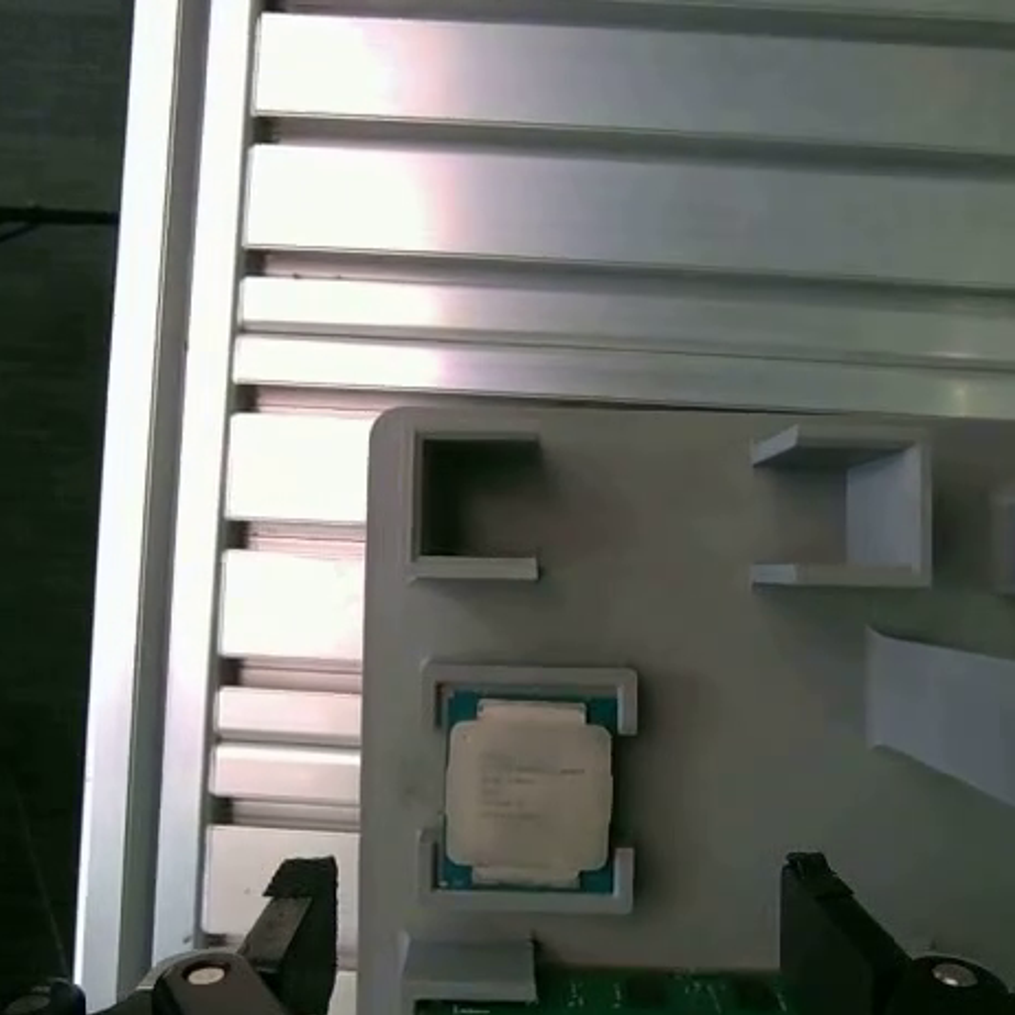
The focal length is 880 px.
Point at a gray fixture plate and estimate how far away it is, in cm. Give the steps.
Position in the image: (647, 515)
Endpoints: (744, 968), (748, 416)
Span in the image = √((748 - 744)² + (968 - 416)²) = 552 px
Physical span ≈ 15.5 cm
Depth = focal length × physical span / span in the image = 880 × 15.5 / 552 = 24.7 cm
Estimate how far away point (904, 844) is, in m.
0.243
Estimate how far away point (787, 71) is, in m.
0.255
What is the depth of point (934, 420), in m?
0.247
